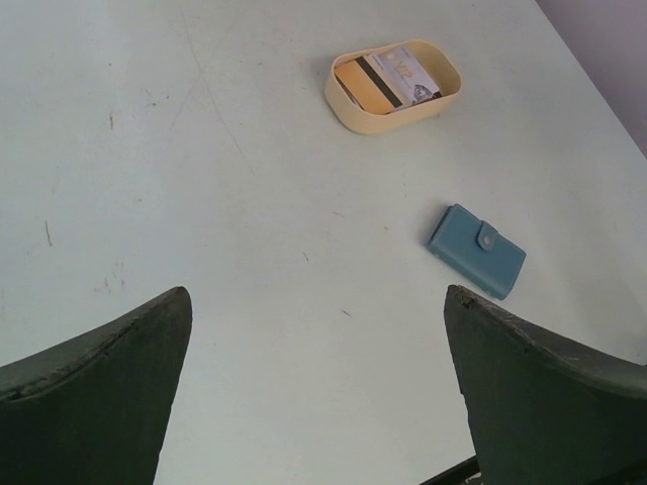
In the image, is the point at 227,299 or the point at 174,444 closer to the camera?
the point at 174,444

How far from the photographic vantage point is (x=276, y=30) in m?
0.582

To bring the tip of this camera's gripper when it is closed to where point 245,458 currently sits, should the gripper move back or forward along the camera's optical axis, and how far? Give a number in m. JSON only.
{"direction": "forward", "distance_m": 0.208}

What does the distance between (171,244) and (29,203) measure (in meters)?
0.130

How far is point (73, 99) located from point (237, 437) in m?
0.377

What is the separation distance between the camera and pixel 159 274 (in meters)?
0.400

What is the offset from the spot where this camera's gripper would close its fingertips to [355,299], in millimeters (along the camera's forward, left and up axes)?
(299, -35, -41)

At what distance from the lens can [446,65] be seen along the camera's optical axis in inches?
23.48

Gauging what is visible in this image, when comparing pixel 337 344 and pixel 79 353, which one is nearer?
pixel 79 353

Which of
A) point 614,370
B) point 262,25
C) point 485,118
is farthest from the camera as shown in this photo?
point 485,118

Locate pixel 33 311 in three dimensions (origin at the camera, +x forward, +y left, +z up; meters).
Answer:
(0.357, 0.241, -0.058)

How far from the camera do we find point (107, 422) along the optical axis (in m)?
0.090

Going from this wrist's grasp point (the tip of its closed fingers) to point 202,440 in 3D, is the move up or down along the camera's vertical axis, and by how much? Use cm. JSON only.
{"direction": "down", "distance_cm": 14.4}

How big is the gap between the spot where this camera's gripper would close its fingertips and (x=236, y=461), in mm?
270

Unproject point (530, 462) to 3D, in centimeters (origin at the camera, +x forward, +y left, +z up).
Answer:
(8.9, -4.3, -4.6)

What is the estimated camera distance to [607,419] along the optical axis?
0.065 m

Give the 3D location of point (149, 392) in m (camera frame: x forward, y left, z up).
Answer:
(0.111, 0.045, -0.039)

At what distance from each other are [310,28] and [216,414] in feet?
1.669

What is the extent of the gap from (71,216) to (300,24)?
0.400 metres

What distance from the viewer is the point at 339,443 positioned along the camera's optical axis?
38.4cm

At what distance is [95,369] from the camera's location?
0.085m

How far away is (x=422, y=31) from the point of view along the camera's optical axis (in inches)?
26.60

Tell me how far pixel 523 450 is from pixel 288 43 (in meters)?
0.583

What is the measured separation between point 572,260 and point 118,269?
0.537m

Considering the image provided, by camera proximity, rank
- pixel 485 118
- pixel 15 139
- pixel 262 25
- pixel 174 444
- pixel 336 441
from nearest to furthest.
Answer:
pixel 174 444, pixel 336 441, pixel 15 139, pixel 262 25, pixel 485 118

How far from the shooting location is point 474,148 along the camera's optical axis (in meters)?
0.597

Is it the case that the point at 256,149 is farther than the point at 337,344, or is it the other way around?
the point at 256,149
